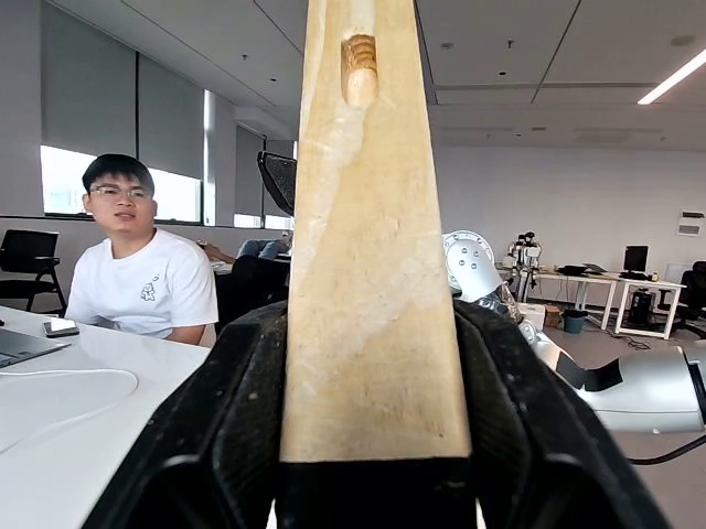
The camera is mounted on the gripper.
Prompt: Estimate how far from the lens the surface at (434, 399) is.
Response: Approximately 2.5 inches

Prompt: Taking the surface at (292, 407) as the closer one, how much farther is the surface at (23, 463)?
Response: Approximately 15.0 inches

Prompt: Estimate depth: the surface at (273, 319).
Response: Approximately 2.8 inches

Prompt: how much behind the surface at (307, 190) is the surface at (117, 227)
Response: Approximately 37.7 inches

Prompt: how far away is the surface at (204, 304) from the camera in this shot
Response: Approximately 45.6 inches

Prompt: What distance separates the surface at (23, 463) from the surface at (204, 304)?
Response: Approximately 29.1 inches

